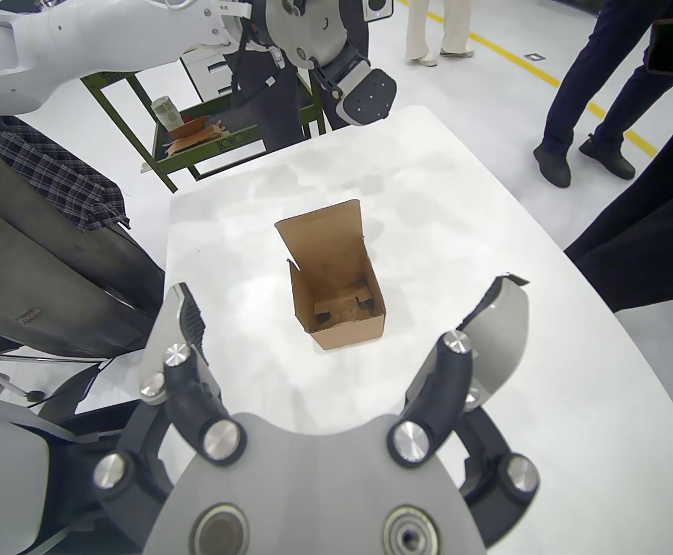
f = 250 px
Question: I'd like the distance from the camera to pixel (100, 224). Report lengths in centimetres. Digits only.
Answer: 60.5

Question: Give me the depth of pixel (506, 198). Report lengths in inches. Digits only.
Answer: 15.3

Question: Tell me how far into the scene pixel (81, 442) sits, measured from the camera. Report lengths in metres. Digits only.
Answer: 0.543

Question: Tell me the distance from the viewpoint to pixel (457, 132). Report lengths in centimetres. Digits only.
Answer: 135.5

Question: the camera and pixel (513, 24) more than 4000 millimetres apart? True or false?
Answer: False.

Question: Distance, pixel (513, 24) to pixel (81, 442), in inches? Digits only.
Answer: 144.0

